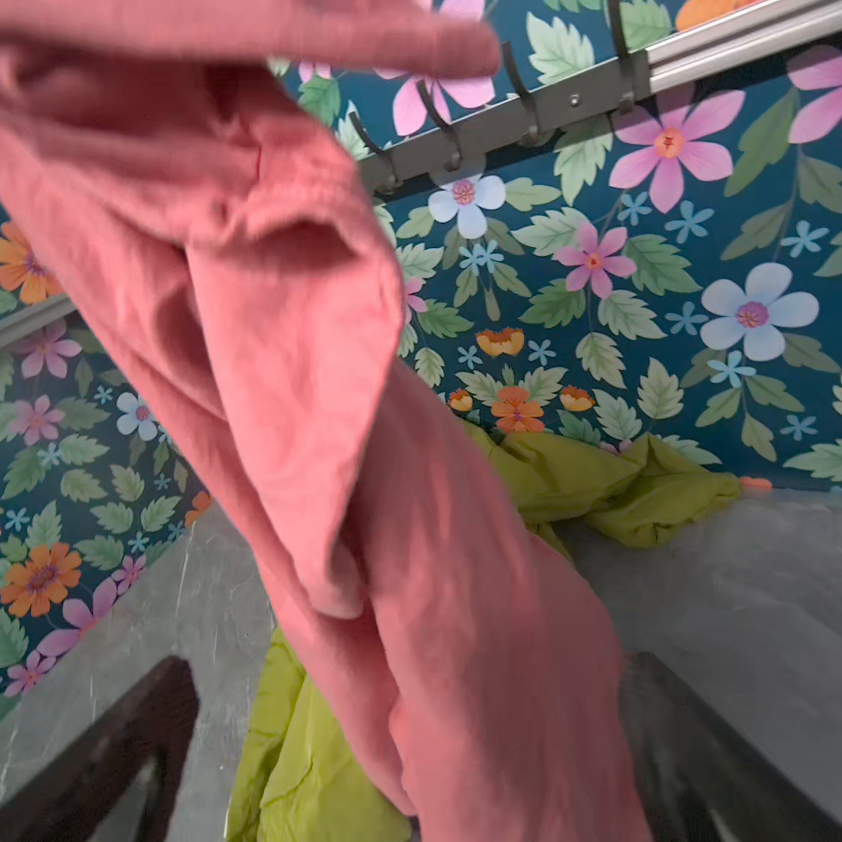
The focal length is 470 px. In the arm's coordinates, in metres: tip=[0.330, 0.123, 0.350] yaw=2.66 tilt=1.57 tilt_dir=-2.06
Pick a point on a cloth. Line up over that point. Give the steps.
Cloth: pixel (305, 796)
Spot straight below the gripper: below the image
Gap right in the image: about -0.133 m
Gap up in the image: about 0.095 m
Image right, in the arm's axes = (cos(yaw), sin(yaw)) = (cos(2.66), sin(2.66)) = (-0.886, 0.463)
Image up, in the arm's axes = (-sin(yaw), cos(yaw)) = (-0.463, -0.886)
Move = gap right * image right + gap up * image up = -0.133 * (-0.886, 0.463) + 0.095 * (-0.463, -0.886) = (0.074, -0.146) m
Target = tip + move = (0.330, 0.123) + (0.074, -0.146) = (0.404, -0.023) m
Distance to move = sqrt(0.074^2 + (-0.146)^2) = 0.164 m
Lined up already (within 0.02 m)? 0.164 >= 0.02, so no
